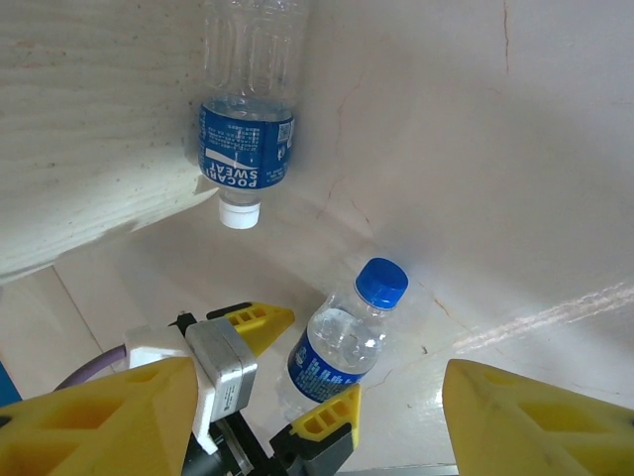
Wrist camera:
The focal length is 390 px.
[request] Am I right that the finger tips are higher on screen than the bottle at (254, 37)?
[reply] no
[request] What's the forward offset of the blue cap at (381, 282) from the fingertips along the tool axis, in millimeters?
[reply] about 134mm
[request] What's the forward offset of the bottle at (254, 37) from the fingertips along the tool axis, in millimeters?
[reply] about 173mm
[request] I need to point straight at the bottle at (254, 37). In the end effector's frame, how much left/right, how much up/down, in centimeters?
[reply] 3.7cm left, then 7.5cm up
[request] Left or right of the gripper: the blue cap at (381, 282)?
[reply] right
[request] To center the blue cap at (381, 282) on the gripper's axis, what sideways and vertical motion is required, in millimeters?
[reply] 38mm right, then 60mm down
